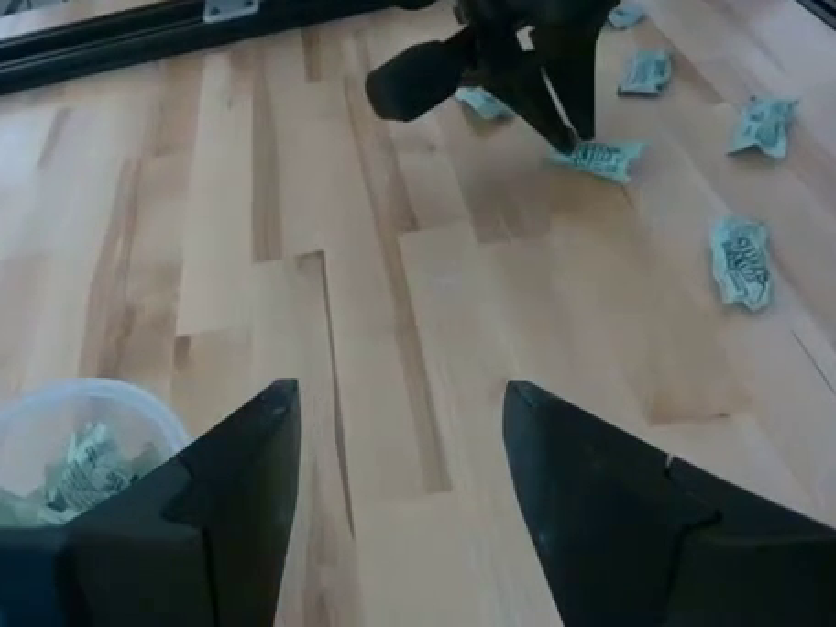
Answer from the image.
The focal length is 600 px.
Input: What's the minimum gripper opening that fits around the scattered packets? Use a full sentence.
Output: The scattered packets is roughly 2.7 centimeters across.
